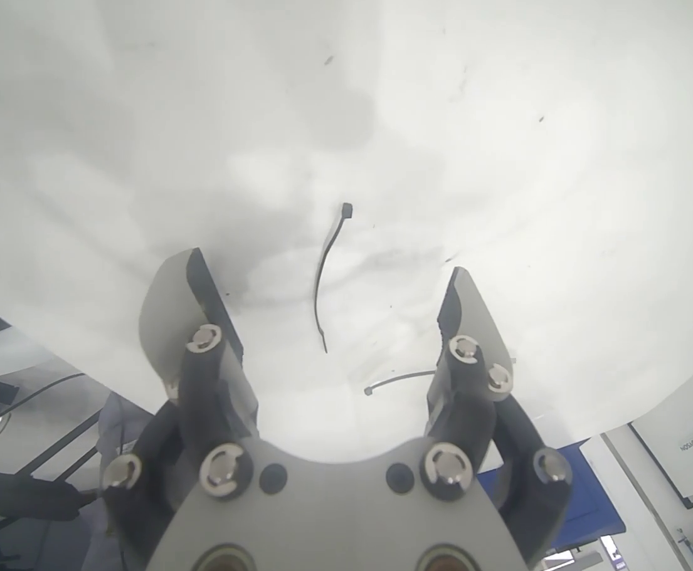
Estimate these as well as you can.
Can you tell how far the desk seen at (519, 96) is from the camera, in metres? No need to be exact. Approximately 0.09 m.
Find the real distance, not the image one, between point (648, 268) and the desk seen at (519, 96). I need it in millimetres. Approximately 166 mm.
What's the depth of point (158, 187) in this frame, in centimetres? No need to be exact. Approximately 9 cm.
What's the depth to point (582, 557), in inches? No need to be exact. Approximately 145 in.
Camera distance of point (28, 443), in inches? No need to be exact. Approximately 52 in.
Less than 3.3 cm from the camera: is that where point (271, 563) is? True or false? False.
